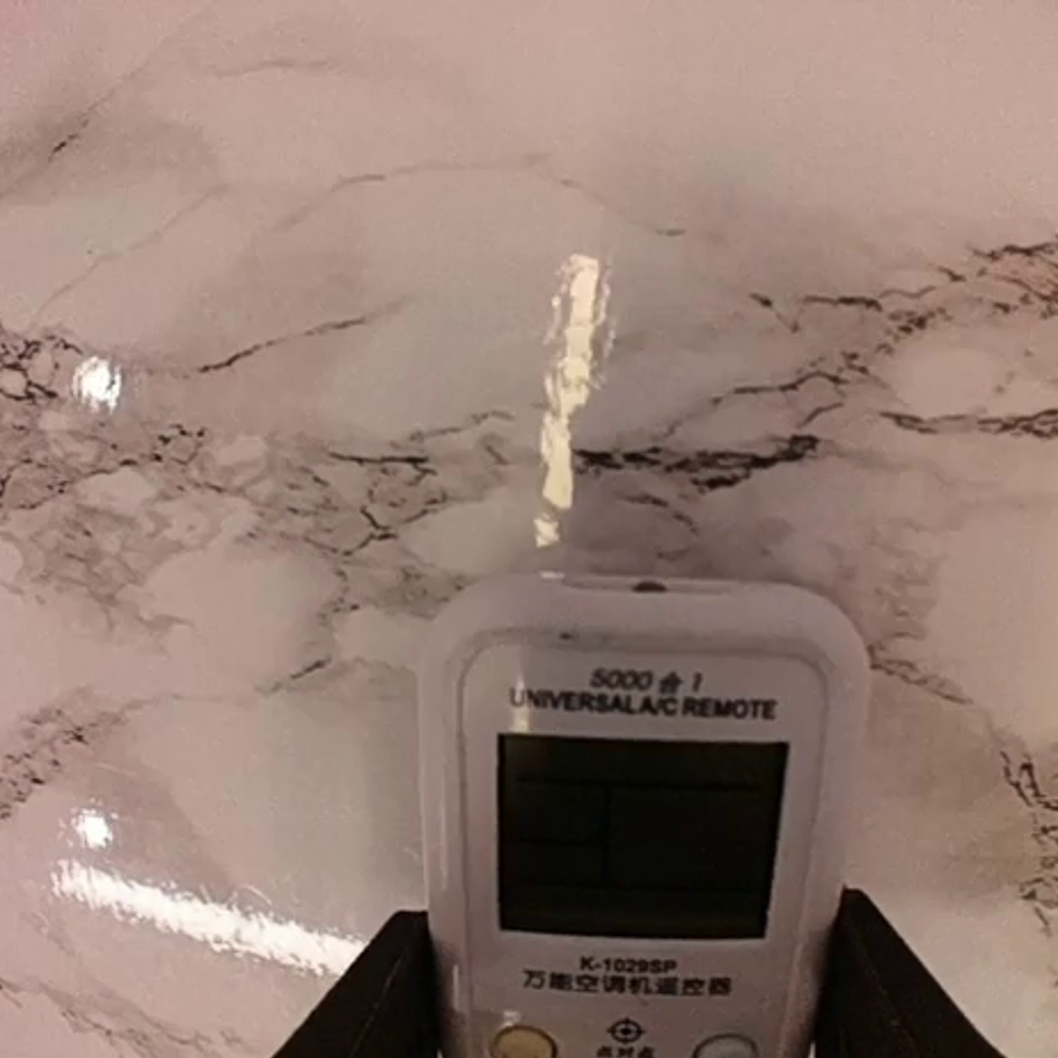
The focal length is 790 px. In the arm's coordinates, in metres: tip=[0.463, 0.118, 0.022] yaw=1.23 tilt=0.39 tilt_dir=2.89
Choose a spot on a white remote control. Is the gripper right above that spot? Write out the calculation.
White remote control: pixel (642, 743)
Where the gripper would land: (624, 938)
Gap right in the picture ~ 0.002 m
Gap up in the picture ~ 0.033 m
Picture right, in the arm's axes = (cos(yaw), sin(yaw)) = (cos(1.23), sin(1.23)) = (0.334, 0.942)
Picture up, in the arm's axes = (-sin(yaw), cos(yaw)) = (-0.942, 0.334)
Move = gap right * picture right + gap up * picture up = 0.002 * (0.334, 0.942) + 0.033 * (-0.942, 0.334) = (-0.030, 0.013) m
Goal = tip + move = (0.463, 0.118) + (-0.030, 0.013) = (0.433, 0.131) m
Length of the move = sqrt((-0.030)**2 + 0.013**2) = 0.033 m
Lined up (within 0.02 m)? 0.033 >= 0.02, so no
